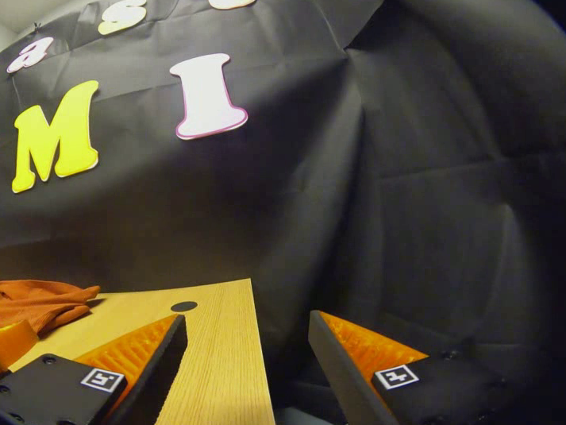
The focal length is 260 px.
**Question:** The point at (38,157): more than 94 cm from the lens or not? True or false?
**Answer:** False.

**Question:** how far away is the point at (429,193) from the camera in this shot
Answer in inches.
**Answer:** Estimated at 18.8 in.

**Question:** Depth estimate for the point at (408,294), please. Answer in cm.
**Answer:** It's roughly 49.9 cm from the lens.

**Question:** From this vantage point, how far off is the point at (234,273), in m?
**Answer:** Depth: 0.606 m.

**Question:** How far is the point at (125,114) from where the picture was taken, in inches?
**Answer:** That's 20.1 in.

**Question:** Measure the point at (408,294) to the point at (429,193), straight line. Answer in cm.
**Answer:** About 25.1 cm, straight-line.

